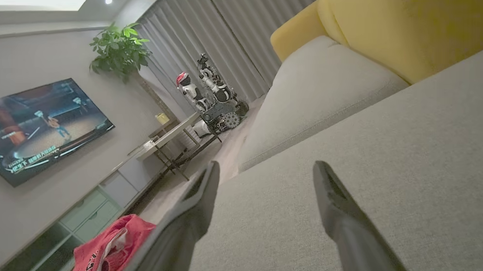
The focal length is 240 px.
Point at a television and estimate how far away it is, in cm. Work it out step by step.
Location: (31, 125)
Opposite edges: (13, 94), (54, 163)
Apparent size = √((54 - 13)² + (163 - 94)²) = 80 px
Real size ≈ 73.9 cm
Depth = focal length × real size / apparent size = 240 × 73.9 / 80 = 221.7 cm
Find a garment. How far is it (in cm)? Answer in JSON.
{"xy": [108, 255], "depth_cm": 44.3}
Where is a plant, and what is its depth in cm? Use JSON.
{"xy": [121, 48], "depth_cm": 313.3}
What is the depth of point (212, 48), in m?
3.743
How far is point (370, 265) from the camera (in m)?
0.062
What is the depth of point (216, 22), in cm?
356.9
